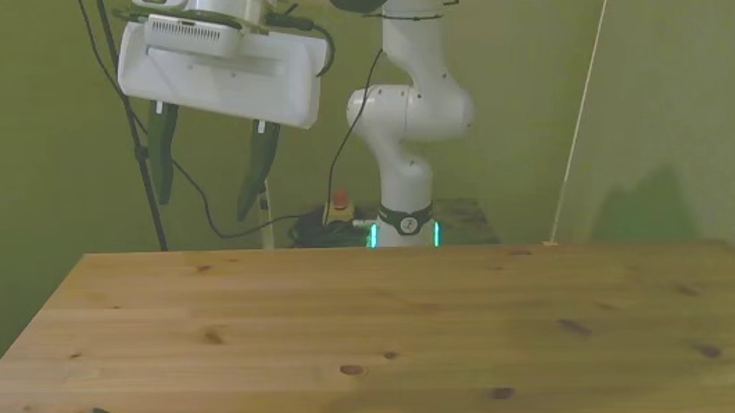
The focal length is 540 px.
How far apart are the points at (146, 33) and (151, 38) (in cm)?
0.6
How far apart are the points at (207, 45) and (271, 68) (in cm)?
6.7
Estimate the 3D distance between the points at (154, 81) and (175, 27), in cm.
5.3
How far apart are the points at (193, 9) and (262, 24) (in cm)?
6.2
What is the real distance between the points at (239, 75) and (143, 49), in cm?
10.2
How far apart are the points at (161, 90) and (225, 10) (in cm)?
10.2
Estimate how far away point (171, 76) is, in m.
0.512
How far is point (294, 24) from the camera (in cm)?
48.7
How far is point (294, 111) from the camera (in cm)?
48.8
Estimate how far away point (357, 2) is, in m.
0.528
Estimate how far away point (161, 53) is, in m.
0.510
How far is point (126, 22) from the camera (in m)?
0.506
